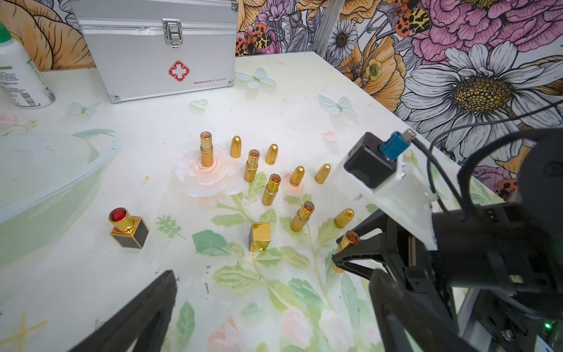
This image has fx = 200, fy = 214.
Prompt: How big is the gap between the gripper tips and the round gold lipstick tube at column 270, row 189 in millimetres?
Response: 198

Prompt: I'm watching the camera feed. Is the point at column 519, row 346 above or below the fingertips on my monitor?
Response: below

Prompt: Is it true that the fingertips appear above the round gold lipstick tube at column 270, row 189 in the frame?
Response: no

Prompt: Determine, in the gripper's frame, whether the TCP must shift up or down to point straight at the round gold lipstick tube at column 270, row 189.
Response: down

